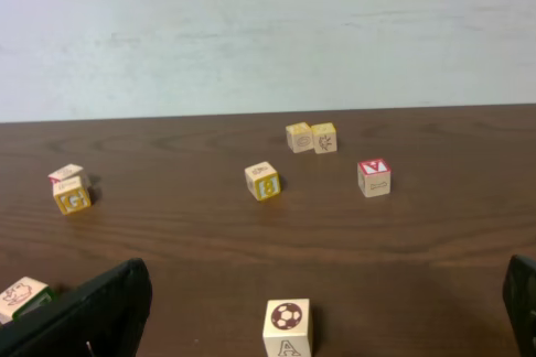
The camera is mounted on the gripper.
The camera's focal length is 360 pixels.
I'm the arm. In my wrist camera, how far is the white-faced block at pixel [287, 335] above or below where I'm pointing?
[A] down 13 centimetres [B] up 13 centimetres
Answer: A
To grab the pale block at pixel [373, 169], do I steer left or right?
[A] left [B] right
Answer: B
Give me the depth of the white-faced block at pixel [287, 335].
[A] 23 centimetres [B] 49 centimetres
Answer: A
Is the gripper going to be short of the pale block at pixel [373, 169] even after moving 10 centimetres in the direction it points?
[A] Yes [B] No
Answer: A
How far should you strafe to line up with the white-faced block at pixel [287, 335]?
[A] right 2 centimetres [B] left 2 centimetres
Answer: B
